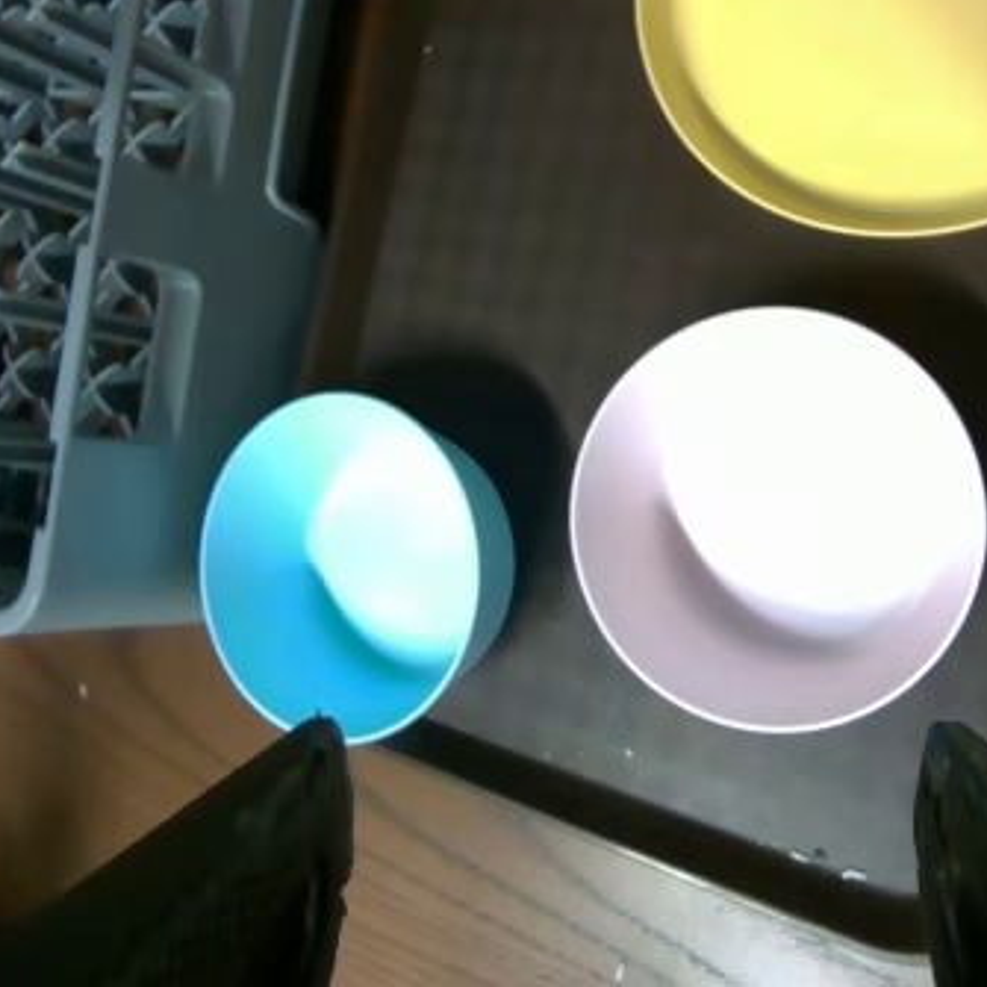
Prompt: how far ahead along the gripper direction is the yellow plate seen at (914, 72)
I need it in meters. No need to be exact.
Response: 0.26 meters

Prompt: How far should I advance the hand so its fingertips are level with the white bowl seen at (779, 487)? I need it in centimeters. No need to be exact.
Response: 20 centimeters

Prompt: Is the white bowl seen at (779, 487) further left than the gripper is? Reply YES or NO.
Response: NO

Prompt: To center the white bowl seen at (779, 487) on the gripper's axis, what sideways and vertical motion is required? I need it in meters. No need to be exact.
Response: 0.05 meters to the right / 0.07 meters down

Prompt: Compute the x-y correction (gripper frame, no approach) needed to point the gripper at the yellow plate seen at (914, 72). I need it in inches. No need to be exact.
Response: 4 inches to the right / 2 inches up

